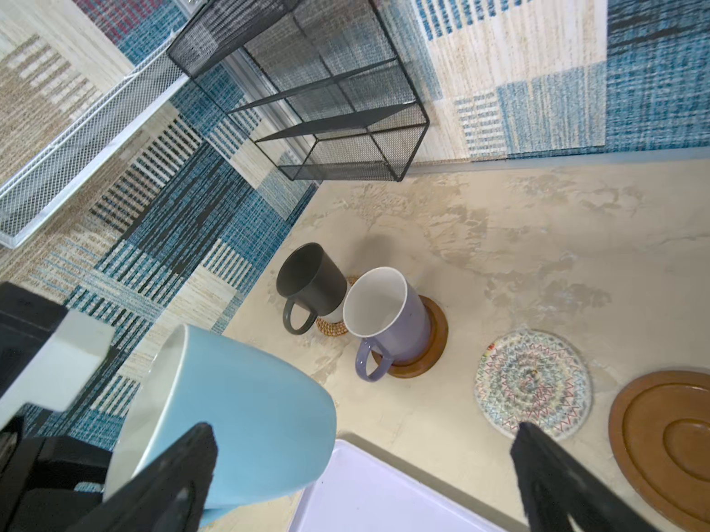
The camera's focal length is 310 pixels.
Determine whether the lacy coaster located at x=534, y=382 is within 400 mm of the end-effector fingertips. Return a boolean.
true
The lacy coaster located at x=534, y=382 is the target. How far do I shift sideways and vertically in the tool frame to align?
174 mm right; 148 mm down
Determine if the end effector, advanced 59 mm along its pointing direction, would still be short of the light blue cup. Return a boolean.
false
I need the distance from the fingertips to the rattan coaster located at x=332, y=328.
approx. 413 mm
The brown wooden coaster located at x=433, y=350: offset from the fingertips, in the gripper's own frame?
89 mm right; 169 mm down; 236 mm forward
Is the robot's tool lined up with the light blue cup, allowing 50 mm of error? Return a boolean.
false
